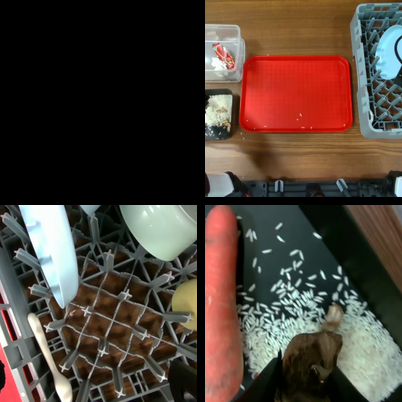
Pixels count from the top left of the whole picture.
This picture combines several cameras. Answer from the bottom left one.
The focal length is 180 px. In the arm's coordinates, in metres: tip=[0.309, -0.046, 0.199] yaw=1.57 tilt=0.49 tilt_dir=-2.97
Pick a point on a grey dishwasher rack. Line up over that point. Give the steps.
Grey dishwasher rack: at (101, 314)
Spot straight below the gripper: (98, 330)
Gap right in the picture ≈ 0.005 m
Gap up in the picture ≈ 0.027 m
Picture right, in the arm's axes = (cos(yaw), sin(yaw)) = (cos(1.57), sin(1.57)) = (0.001, 1.000)
Picture up, in the arm's axes = (-sin(yaw), cos(yaw)) = (-1.000, 0.001)
Move = gap right × picture right + gap up × picture up = 0.005 × (0.001, 1.000) + 0.027 × (-1.000, 0.001) = (-0.027, 0.005) m
New position = tip + move = (0.309, -0.046) + (-0.027, 0.005) = (0.282, -0.041) m
Length of the move = √((-0.027)² + 0.005²) = 0.027 m
Lined up before the move (within 0.02 m)? 0.027 ≥ 0.02, so no
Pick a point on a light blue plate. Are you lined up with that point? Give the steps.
Light blue plate: at (51, 249)
Spot straight below the gripper: (98, 330)
Gap right in the picture ≈ -0.027 m
Gap up in the picture ≈ 0.075 m
Picture right, in the arm's axes = (cos(yaw), sin(yaw)) = (cos(1.57), sin(1.57)) = (0.001, 1.000)
Picture up, in the arm's axes = (-sin(yaw), cos(yaw)) = (-1.000, 0.001)
Move = gap right × picture right + gap up × picture up = -0.027 × (0.001, 1.000) + 0.075 × (-1.000, 0.001) = (-0.075, -0.027) m
New position = tip + move = (0.309, -0.046) + (-0.075, -0.027) = (0.234, -0.073) m
Length of the move = √((-0.075)² + (-0.027)²) = 0.080 m
Lined up (within 0.02 m)? 0.080 ≥ 0.02, so no
